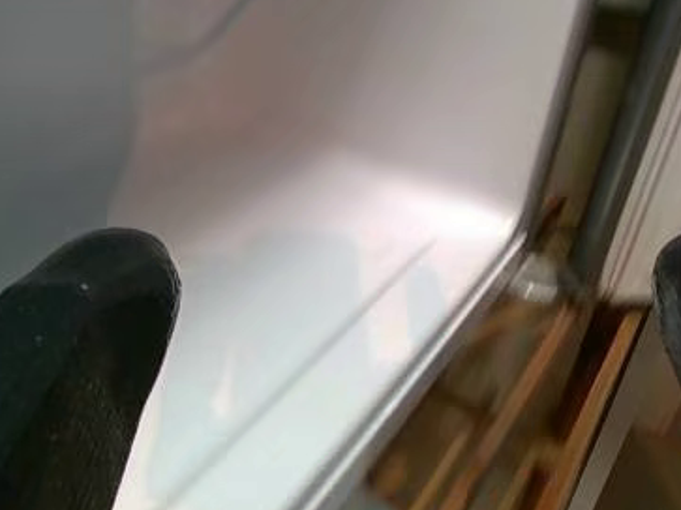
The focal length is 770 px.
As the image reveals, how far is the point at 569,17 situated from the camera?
29.4 centimetres

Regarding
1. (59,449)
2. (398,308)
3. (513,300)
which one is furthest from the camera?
(513,300)

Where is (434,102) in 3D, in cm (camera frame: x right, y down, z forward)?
(4.2, -6.9, 33.9)

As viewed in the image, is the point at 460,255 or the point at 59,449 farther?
the point at 460,255

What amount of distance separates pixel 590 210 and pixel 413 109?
9.2 centimetres

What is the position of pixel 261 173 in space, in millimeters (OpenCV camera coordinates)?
(-37, -39, 360)

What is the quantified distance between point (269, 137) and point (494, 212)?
0.117 m

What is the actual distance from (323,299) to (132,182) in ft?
0.371

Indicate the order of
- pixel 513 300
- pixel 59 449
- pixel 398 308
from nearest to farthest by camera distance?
1. pixel 59 449
2. pixel 398 308
3. pixel 513 300

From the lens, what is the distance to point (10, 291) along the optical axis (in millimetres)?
76

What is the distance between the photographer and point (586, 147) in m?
0.331

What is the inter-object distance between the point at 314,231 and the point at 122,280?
0.244 m

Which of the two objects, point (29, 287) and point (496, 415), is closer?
point (29, 287)

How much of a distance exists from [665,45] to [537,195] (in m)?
0.088

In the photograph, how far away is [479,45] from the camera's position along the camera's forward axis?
0.318 m

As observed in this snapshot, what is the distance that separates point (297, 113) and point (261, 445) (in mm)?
193

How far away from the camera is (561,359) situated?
1.154 ft

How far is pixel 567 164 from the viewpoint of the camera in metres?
0.336

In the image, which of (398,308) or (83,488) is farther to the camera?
(398,308)

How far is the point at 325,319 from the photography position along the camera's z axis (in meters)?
0.279

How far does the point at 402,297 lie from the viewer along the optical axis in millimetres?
297

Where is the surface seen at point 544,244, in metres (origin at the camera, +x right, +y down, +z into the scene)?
(0.097, -0.005, 0.362)

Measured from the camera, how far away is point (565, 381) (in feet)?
1.148
